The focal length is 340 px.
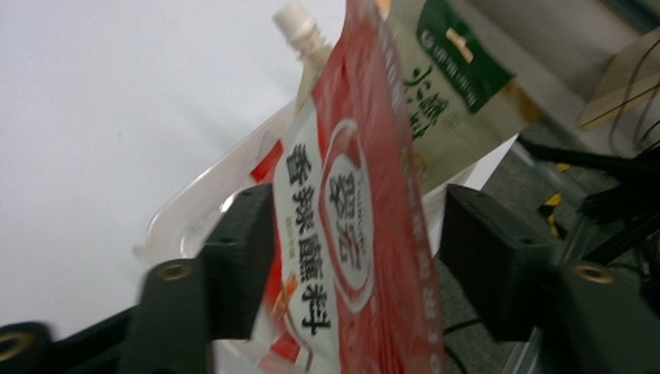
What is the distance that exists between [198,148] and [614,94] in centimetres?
158.2

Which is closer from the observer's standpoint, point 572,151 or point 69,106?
point 69,106

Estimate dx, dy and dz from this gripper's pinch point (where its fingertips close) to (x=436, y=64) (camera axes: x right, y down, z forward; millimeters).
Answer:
(67, -93, 127)

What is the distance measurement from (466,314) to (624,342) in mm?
1091

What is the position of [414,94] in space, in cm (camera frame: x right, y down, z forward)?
(6.6, -7.2, 26.2)

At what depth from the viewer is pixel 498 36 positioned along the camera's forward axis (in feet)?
4.666

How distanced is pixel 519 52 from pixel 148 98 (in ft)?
5.092

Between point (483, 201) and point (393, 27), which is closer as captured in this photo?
point (483, 201)

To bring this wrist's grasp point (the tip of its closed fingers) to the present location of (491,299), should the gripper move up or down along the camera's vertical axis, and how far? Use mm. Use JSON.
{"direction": "down", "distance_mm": 19}

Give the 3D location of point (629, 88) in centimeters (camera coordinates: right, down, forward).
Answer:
(107.3, -35.2, 119.9)

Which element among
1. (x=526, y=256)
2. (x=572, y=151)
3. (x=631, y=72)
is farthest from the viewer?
(x=631, y=72)

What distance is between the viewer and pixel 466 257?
0.088m

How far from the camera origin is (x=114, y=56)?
1.027 ft

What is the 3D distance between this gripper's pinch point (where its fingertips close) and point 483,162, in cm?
31.1

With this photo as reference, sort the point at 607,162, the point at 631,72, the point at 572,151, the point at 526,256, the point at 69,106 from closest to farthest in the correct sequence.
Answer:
the point at 526,256
the point at 69,106
the point at 607,162
the point at 572,151
the point at 631,72

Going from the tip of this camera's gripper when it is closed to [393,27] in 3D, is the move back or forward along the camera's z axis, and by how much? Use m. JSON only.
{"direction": "forward", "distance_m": 0.140}

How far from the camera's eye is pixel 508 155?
4.039 feet

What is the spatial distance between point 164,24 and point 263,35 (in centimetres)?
9.9

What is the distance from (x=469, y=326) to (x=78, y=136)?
1.073 m

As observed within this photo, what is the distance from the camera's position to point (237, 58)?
34.7cm

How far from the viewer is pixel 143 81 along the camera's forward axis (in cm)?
31.2

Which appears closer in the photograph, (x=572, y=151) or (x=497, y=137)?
(x=497, y=137)

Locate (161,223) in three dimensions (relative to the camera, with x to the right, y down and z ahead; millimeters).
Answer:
(-135, 30, 271)

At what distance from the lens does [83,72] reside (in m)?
0.300

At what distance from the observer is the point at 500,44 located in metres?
1.406

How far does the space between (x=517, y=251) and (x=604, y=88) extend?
5.783 ft

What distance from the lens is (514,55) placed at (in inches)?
55.26
